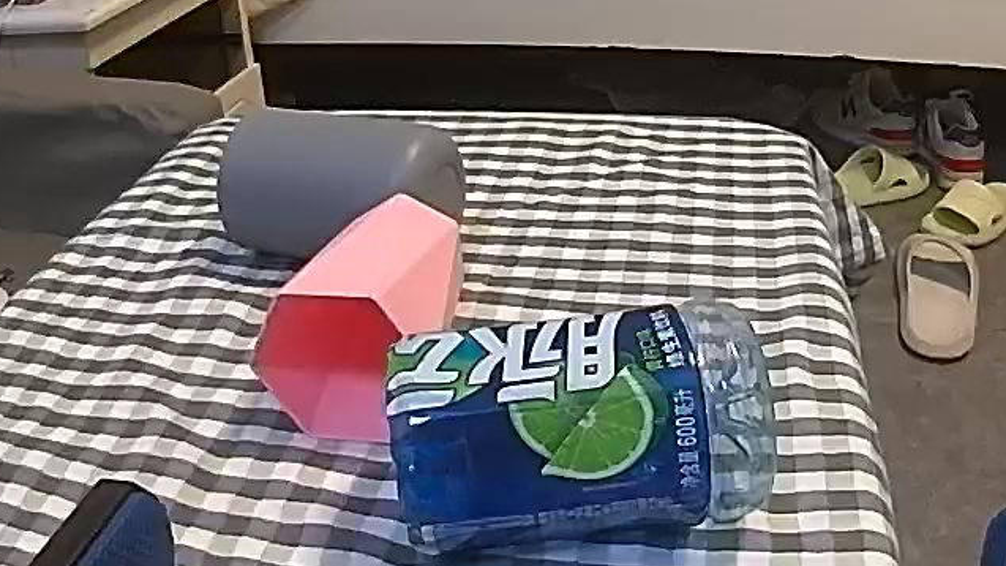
Question: Assuming the grey cylinder at 297,173 and the bottle at 586,422 were identical in real size, which would cover more pixels, the grey cylinder at 297,173 or the bottle at 586,422?
Answer: the bottle

Question: First claim: the grey cylinder at 297,173 is not nearer the camera than the bottle at 586,422. Second claim: the bottle at 586,422 is not nearer the camera than the grey cylinder at 297,173. Which is accurate, the first claim or the second claim?
Answer: the first claim

Question: Between the claim that the bottle at 586,422 is further left than the pink block at 386,280 and the claim that the pink block at 386,280 is further left than the bottle at 586,422, which is correct, the second claim or the first claim?
Answer: the second claim

Question: If every pixel's y were replaced by height minus y, which side would the grey cylinder at 297,173 land on, right or left?
Answer: left

Question: Which side edge of the frame is the grey cylinder at 297,173 closest to: right or left?
Answer: left

